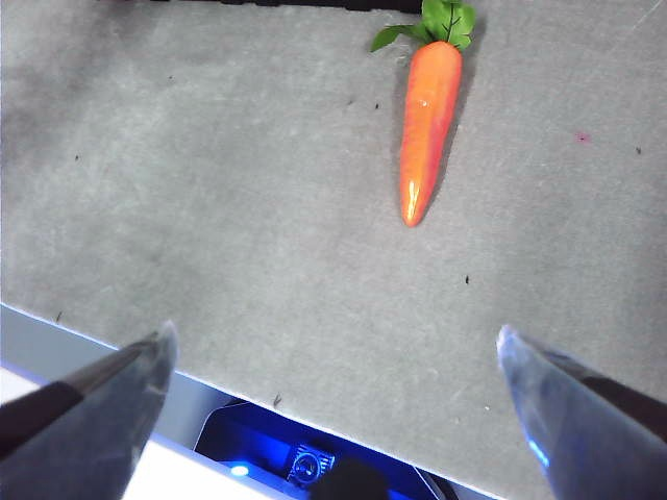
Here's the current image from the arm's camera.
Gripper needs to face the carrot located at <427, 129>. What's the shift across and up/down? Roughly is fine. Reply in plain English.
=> Before approaching the carrot located at <427, 129>, the arm must first move 63 mm right and 30 mm up.
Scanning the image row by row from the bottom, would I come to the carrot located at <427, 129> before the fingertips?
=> No.
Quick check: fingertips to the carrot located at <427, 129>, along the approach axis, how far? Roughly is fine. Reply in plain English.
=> Counting only the direction the gripper points, the carrot located at <427, 129> is ahead of the jaw tips by 233 mm.
